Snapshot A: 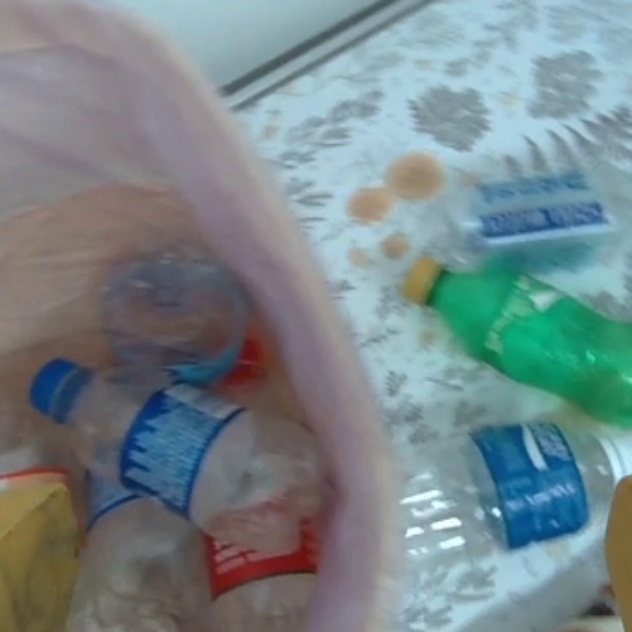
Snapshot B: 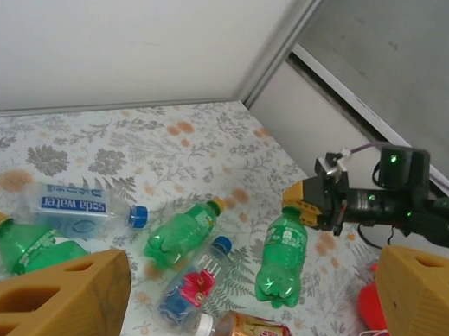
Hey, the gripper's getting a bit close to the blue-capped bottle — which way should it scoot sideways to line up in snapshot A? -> right
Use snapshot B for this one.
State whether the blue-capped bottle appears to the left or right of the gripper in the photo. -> left
